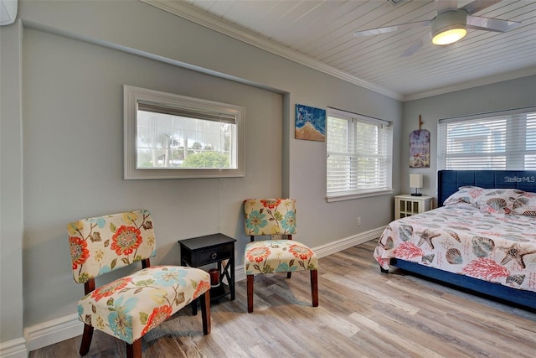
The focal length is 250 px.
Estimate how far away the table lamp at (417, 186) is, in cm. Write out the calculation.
Opposite edges: (416, 173), (416, 196)
True size: about 38.3 cm
Size in pixels = 196 - 173 = 23 px
Depth = focal length * true size / size in pixels = 250 * 38.3 / 23 = 416.3 cm
